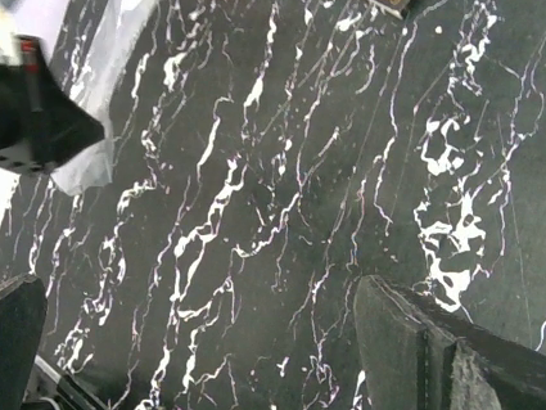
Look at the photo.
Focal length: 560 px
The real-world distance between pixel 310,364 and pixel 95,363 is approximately 267 mm.
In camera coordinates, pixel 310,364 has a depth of 428 mm.
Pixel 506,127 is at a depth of 380 mm.
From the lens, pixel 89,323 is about 594 mm away.
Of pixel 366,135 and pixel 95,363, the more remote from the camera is pixel 95,363.
